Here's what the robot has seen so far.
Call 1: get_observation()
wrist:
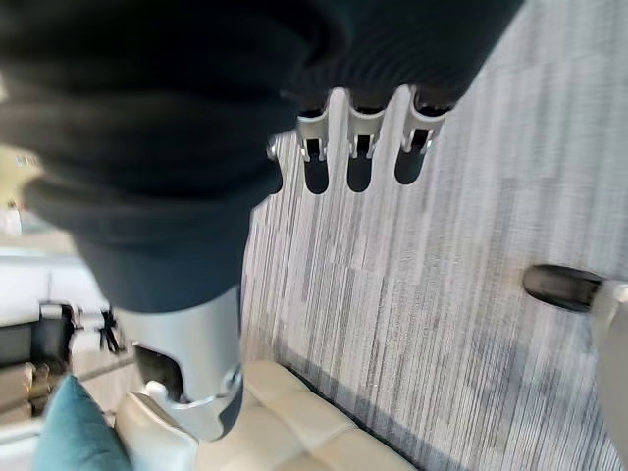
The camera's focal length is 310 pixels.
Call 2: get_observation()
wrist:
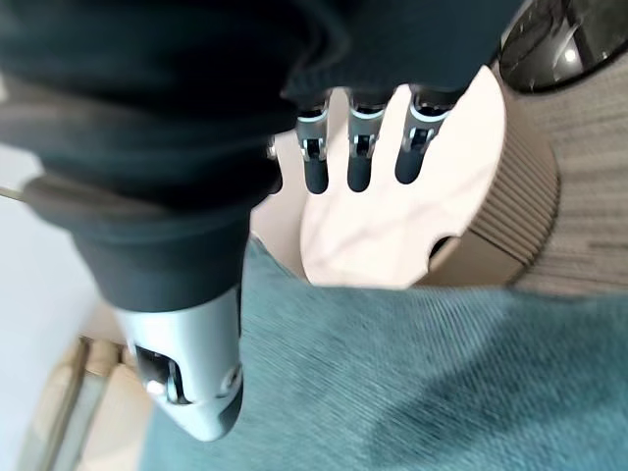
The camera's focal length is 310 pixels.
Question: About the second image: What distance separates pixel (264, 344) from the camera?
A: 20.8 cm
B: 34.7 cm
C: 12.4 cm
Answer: A

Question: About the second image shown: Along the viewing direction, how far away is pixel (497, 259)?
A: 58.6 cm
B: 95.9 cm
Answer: A

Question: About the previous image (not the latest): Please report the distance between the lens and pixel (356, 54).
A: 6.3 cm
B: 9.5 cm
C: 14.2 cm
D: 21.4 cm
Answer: A

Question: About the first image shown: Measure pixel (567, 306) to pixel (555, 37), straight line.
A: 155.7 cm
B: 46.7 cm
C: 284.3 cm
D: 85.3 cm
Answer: B

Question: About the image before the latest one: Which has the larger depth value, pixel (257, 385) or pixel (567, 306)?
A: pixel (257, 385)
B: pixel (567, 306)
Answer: A

